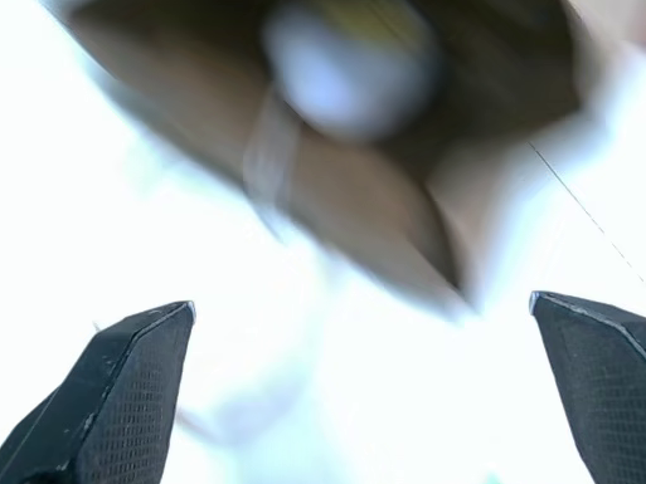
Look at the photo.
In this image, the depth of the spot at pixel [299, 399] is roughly 19.7 cm.
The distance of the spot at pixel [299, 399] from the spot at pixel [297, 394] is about 0.2 cm.
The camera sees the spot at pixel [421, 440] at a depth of 19.9 cm.
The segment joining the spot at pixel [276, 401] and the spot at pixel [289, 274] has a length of 5.7 cm.
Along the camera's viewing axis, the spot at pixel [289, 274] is 22.4 cm out.
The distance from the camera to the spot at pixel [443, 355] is 22.0 cm.
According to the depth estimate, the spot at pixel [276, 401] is 19.4 cm from the camera.
